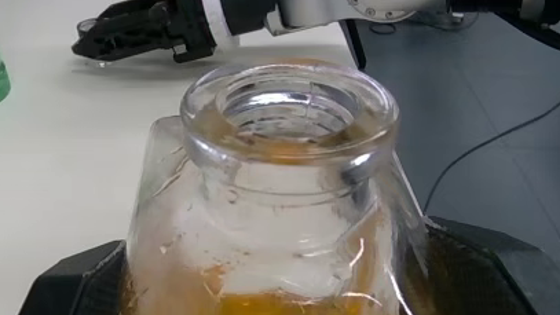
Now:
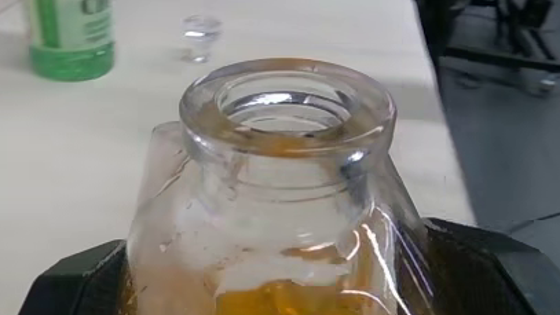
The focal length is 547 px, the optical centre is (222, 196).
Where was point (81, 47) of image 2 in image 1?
out of view
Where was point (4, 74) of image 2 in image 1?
out of view
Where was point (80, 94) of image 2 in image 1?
out of view
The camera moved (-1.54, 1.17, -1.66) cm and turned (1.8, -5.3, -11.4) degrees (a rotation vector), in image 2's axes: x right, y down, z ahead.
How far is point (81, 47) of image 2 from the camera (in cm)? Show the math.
Same point in image 1: out of view, so can't triangulate
Depth ≈ 38.8 cm
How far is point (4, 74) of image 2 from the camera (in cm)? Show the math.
Same point in image 1: out of view, so can't triangulate
Depth ≈ 40.0 cm
